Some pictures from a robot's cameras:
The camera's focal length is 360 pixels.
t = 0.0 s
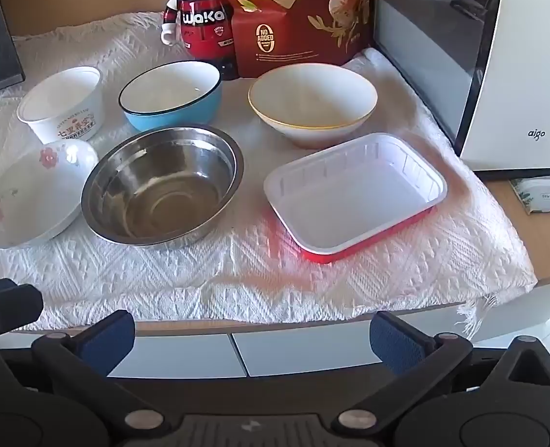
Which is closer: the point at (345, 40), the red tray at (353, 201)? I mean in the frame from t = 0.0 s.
the red tray at (353, 201)

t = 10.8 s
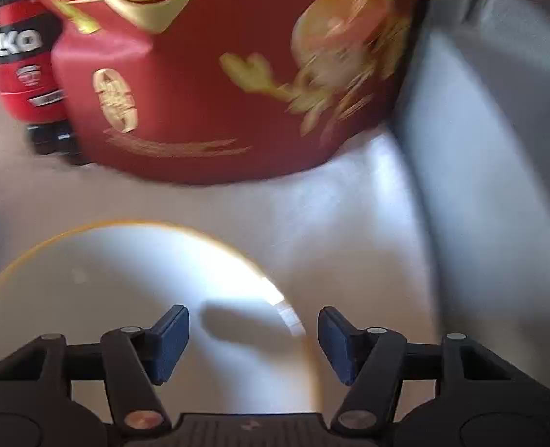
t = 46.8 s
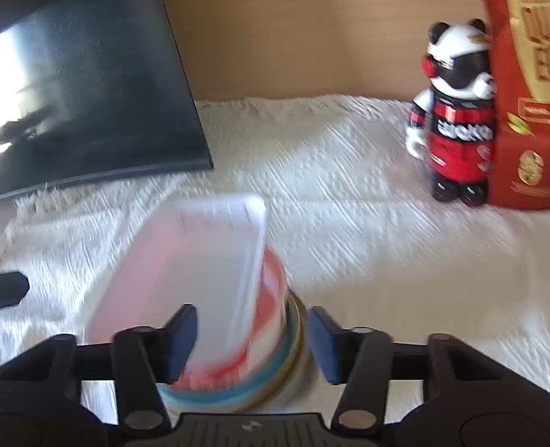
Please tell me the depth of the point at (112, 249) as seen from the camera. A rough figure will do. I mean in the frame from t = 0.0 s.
approximately 36 cm

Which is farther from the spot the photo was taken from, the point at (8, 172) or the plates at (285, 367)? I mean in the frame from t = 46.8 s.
the point at (8, 172)

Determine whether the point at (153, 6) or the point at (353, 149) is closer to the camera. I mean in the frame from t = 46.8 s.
the point at (153, 6)

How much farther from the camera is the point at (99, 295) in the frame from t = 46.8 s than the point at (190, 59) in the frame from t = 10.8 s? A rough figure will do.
26 cm

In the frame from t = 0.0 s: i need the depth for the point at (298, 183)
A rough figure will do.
approximately 39 cm

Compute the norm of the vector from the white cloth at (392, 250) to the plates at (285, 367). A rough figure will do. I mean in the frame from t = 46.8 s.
approximately 21 cm

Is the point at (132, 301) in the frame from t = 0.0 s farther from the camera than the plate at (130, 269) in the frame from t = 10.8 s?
yep

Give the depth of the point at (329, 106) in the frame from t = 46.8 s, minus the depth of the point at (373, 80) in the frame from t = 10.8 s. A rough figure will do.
28 cm

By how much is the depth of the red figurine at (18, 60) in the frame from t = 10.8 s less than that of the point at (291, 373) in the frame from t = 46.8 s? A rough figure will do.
11 cm

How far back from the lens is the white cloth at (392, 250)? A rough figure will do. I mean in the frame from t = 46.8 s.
approximately 42 cm

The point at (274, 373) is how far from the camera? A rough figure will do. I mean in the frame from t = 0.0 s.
approximately 37 cm

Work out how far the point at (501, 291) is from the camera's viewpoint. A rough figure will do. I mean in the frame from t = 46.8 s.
approximately 34 cm

